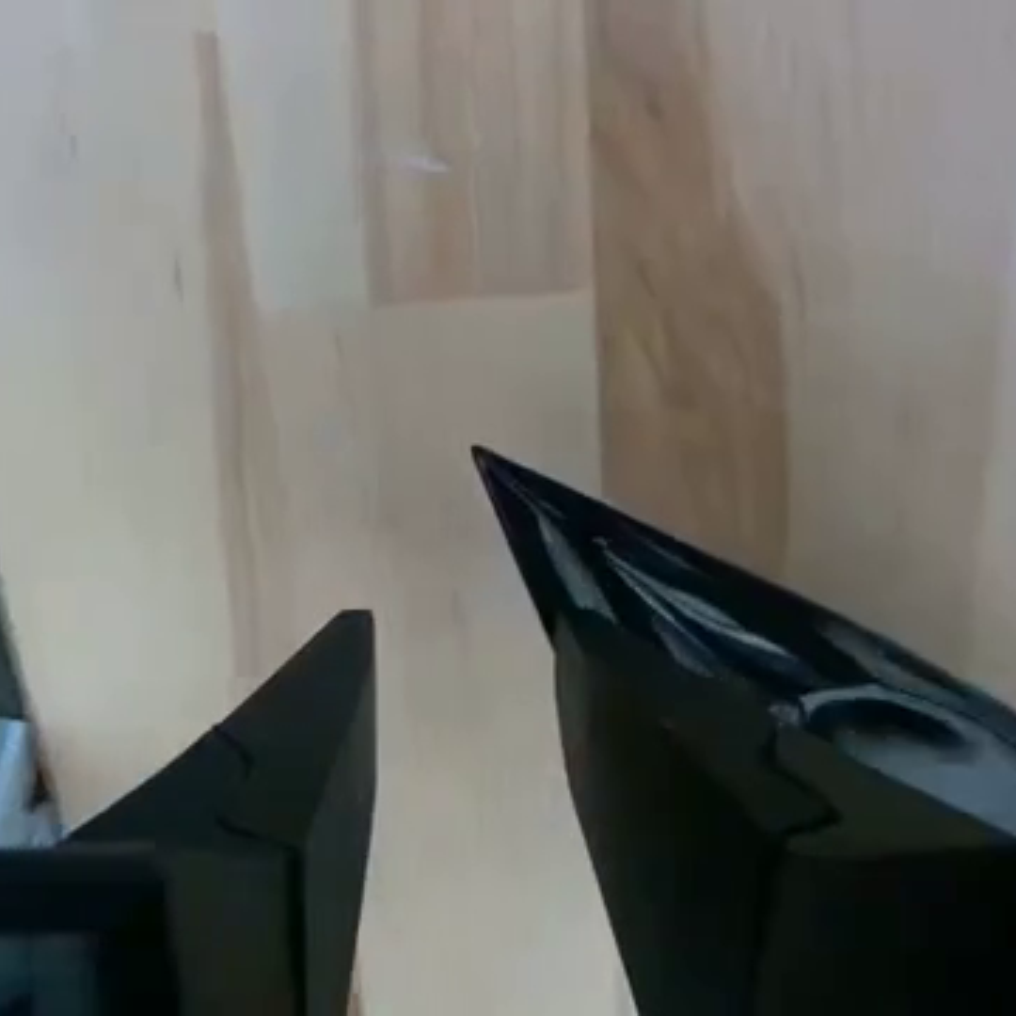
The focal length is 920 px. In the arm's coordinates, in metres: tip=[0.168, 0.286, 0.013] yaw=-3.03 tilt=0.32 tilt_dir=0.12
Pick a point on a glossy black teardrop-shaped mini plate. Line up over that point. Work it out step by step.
Glossy black teardrop-shaped mini plate: at (828, 664)
Where the gripper would land: (516, 598)
Error right in the picture ≈ 0.038 m
Error up in the picture ≈ 0.003 m
Picture right, in the arm's axes = (cos(yaw), sin(yaw)) = (cos(-3.03), sin(-3.03)) = (-0.994, -0.111)
Picture up, in the arm's axes = (-sin(yaw), cos(yaw)) = (0.111, -0.994)
Move = error right × picture right + error up × picture up = 0.038 × (-0.994, -0.111) + 0.003 × (0.111, -0.994) = (-0.037, -0.007) m
Target = tip + move = (0.168, 0.286) + (-0.037, -0.007) = (0.131, 0.279) m
Distance to move = √((-0.037)² + (-0.007)²) = 0.038 m
Lined up before moving (within 0.02 m)? 0.038 ≥ 0.02, so no
